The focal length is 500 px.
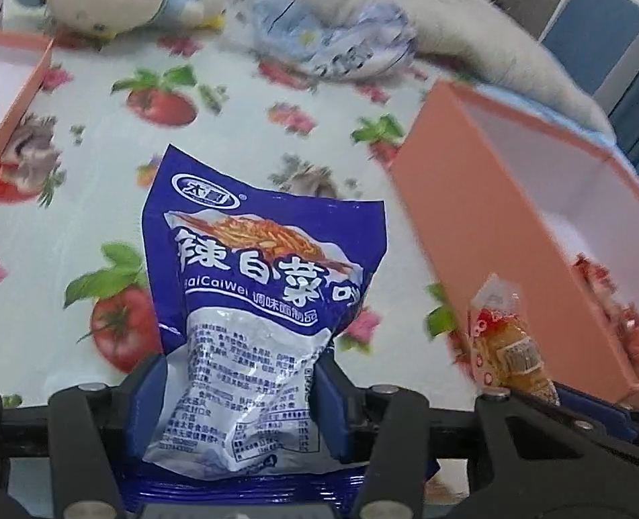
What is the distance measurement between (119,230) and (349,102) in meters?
0.360

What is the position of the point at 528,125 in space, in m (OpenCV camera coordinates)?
(0.235, -0.143, 0.509)

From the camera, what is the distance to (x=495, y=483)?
0.068 meters

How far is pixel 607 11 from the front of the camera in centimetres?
149.5

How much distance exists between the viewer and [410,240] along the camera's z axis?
0.447m

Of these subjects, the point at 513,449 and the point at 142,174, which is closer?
the point at 513,449

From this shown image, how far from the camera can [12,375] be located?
22.2cm

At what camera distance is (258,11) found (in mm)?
596

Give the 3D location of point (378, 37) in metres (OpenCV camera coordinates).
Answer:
(0.085, -0.287, 0.612)

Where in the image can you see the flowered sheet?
[214, 96]

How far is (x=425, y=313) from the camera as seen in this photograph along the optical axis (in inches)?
15.27

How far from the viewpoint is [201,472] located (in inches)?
4.98

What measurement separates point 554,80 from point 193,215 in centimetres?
97.0

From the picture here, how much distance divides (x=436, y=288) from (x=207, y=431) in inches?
12.36

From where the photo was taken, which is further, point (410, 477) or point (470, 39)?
point (470, 39)

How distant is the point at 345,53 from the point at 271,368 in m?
0.533

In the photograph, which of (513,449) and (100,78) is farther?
(100,78)

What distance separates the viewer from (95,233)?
31.0 centimetres

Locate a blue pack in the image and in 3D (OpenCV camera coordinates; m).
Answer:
(254, 297), at (-0.021, 0.012, 0.162)
